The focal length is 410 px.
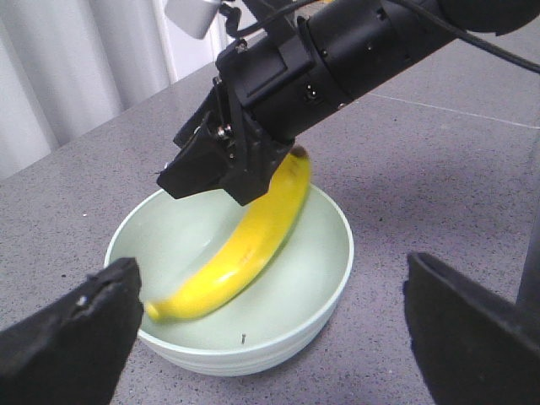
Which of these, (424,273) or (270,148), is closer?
(424,273)

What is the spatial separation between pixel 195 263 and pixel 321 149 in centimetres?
27.3

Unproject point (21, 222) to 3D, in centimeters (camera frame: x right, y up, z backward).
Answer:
(-29.4, -4.3, -49.6)

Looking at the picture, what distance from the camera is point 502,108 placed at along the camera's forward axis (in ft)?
2.231

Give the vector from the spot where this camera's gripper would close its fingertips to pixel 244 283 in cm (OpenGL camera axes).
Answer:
(-2.2, -5.1, -24.3)

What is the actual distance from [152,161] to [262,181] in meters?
0.353

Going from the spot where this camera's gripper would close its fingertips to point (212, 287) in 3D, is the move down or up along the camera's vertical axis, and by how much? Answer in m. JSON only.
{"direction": "down", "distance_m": 0.054}

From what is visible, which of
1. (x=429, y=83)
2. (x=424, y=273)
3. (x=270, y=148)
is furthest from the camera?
(x=429, y=83)

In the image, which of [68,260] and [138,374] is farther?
[68,260]

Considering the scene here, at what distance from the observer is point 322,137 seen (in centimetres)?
63.2

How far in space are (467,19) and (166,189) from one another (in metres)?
0.214

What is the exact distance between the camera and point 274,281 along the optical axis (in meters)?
0.396

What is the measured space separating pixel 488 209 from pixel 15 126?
64.3 centimetres

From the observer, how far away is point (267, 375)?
344 mm

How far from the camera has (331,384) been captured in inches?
13.28

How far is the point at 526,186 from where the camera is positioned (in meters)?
0.524

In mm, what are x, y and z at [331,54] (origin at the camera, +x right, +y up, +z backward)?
(34, 74, -236)

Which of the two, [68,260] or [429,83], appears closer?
[68,260]

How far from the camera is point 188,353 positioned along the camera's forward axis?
259mm

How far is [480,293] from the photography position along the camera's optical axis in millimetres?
89

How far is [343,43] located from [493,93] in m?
0.601

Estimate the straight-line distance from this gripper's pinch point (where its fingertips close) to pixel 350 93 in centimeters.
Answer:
16.5

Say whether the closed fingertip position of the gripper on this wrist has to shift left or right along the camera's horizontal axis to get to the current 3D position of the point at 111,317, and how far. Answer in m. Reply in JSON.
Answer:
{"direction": "left", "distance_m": 0.036}

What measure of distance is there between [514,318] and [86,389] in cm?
8.5

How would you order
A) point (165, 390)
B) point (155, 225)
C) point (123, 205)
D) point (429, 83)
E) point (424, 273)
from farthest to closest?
point (429, 83), point (123, 205), point (155, 225), point (165, 390), point (424, 273)

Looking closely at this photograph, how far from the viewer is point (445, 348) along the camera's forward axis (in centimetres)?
9.5

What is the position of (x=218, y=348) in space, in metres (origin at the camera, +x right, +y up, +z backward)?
(-0.042, -0.134, -0.344)
